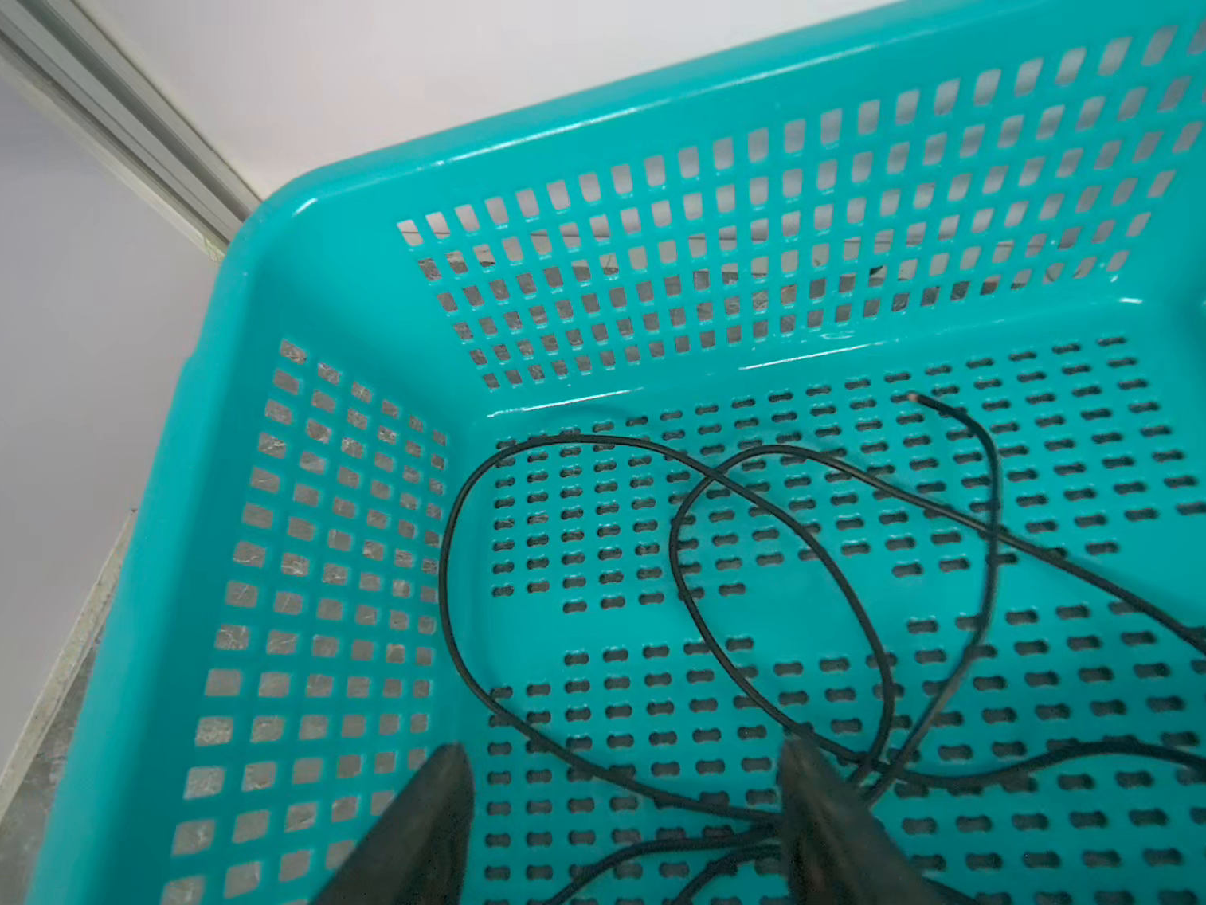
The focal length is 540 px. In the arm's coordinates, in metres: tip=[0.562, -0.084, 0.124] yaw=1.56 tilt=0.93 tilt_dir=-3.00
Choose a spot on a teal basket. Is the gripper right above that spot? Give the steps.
Teal basket: pixel (269, 216)
Going straight down, the gripper lands at: (666, 765)
Offset right in the picture ~ -0.110 m
Offset up in the picture ~ 0.150 m
Picture right, in the arm's axes = (cos(yaw), sin(yaw)) = (cos(1.56), sin(1.56)) = (0.011, 1.000)
Picture up, in the arm's axes = (-sin(yaw), cos(yaw)) = (-1.000, 0.011)
Move = offset right * picture right + offset up * picture up = -0.110 * (0.011, 1.000) + 0.150 * (-1.000, 0.011) = (-0.151, -0.108) m
Target = tip + move = (0.562, -0.084) + (-0.151, -0.108) = (0.411, -0.192) m
Length of the move = sqrt((-0.151)**2 + (-0.108)**2) = 0.186 m
Lined up (within 0.02 m)? 0.186 >= 0.02, so no
